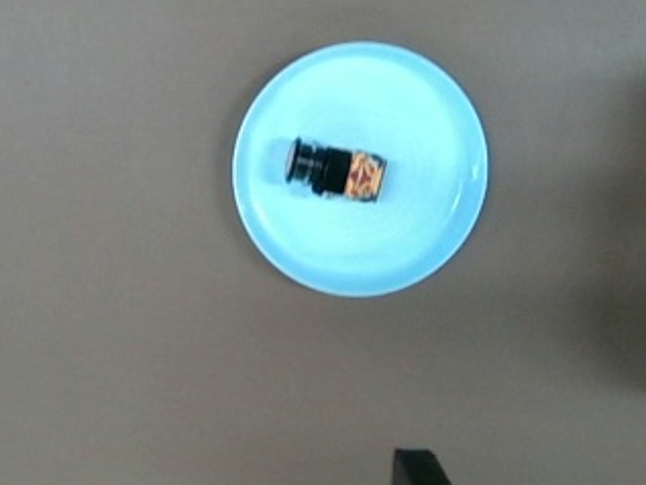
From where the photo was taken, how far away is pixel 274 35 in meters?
0.576

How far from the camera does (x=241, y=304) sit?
0.610 metres

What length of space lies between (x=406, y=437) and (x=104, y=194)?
0.302m

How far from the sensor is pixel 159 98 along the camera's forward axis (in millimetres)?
574

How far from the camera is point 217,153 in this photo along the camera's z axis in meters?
0.587

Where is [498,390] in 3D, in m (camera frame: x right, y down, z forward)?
(0.133, 0.113, 0.646)

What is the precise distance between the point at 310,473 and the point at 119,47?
363 mm

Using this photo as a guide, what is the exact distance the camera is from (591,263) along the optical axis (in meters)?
0.635

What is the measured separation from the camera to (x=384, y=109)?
0.589m

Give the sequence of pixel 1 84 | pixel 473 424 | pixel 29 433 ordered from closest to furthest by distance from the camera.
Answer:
1. pixel 1 84
2. pixel 29 433
3. pixel 473 424

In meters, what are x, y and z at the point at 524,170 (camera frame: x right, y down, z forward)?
(0.149, -0.055, 0.616)

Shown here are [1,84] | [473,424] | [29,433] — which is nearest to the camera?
[1,84]

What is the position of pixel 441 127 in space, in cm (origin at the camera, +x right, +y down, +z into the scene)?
(8.5, -8.5, 59.4)

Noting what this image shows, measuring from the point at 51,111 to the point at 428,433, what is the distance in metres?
0.383

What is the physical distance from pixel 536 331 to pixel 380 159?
18.6cm

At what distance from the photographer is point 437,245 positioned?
1.993 feet

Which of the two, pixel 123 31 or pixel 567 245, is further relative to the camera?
pixel 567 245

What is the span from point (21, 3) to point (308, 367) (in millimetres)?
352

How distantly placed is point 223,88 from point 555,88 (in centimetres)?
24.6

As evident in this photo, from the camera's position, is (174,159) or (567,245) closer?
(174,159)

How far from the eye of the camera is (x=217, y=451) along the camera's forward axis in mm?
629

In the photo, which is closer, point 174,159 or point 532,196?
point 174,159

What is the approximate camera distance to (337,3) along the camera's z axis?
0.577 metres
